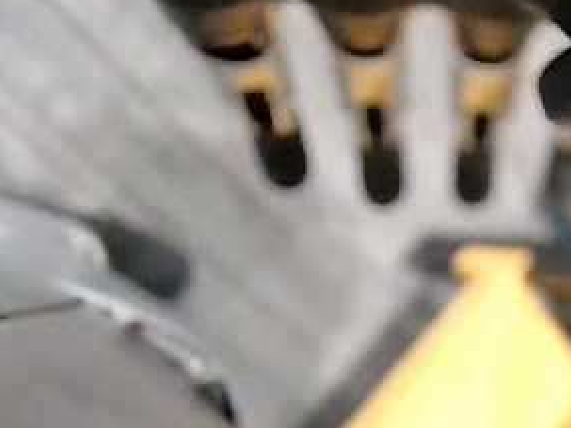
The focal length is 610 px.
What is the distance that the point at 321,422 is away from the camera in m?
0.67

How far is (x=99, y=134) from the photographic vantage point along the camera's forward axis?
60.0 centimetres

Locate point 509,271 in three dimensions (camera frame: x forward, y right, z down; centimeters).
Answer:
(50.4, 19.3, 4.7)

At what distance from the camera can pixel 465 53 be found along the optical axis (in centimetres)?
12.9

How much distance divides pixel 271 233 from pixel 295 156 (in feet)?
1.52

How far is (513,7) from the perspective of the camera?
0.10 m

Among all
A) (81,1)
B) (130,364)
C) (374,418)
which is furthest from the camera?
(81,1)

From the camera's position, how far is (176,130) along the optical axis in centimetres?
62.2

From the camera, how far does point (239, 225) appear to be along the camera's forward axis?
0.64 metres

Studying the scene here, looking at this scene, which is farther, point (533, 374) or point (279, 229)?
point (279, 229)

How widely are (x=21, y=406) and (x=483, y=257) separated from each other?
19.91 inches

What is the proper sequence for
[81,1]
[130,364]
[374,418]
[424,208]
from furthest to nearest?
1. [424,208]
2. [81,1]
3. [374,418]
4. [130,364]

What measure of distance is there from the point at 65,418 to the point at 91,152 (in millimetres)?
516

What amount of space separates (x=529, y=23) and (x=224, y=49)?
6.0cm

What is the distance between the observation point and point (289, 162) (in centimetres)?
19.0

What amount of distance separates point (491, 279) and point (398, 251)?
0.19 meters

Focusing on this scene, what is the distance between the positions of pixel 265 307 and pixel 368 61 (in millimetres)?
525

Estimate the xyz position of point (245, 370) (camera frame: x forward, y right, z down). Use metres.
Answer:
(0.640, -0.042, 0.163)

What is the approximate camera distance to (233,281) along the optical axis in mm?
637

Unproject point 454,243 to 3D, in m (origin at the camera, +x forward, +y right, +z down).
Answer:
(0.719, 0.204, 0.032)

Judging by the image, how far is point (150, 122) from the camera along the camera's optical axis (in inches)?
24.19

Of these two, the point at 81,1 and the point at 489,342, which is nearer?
the point at 489,342

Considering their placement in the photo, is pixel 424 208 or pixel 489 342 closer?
pixel 489 342
